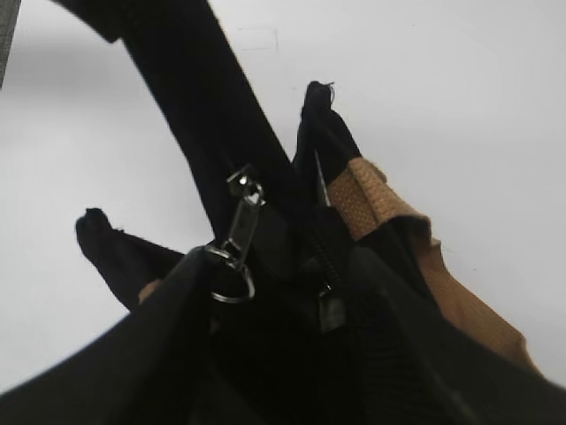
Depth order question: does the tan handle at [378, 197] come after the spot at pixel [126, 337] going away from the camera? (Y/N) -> Y
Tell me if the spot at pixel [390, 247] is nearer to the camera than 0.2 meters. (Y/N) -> Y
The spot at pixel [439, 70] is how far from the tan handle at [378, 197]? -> 0.312 meters
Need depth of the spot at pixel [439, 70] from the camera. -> 0.404 meters
